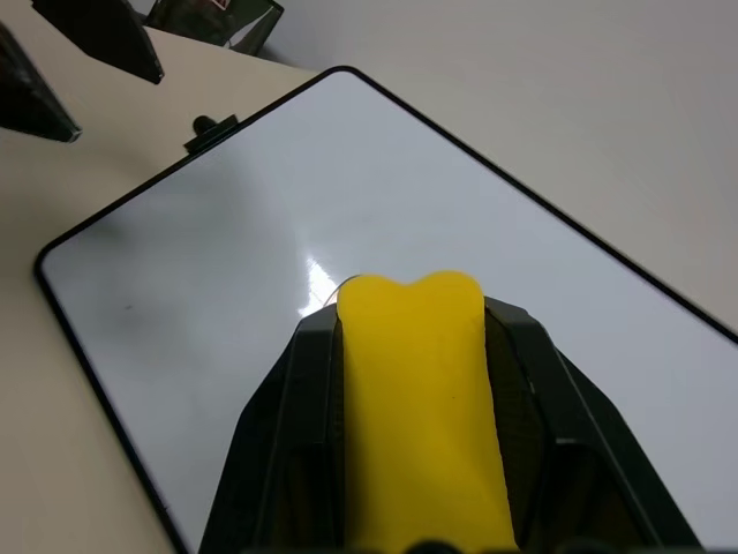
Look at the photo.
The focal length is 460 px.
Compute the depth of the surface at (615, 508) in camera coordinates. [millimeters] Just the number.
57
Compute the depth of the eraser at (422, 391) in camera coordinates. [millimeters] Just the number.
84
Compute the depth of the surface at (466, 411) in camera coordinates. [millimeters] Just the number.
82
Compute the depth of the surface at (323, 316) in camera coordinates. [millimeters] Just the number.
93
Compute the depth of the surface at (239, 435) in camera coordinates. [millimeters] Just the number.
65
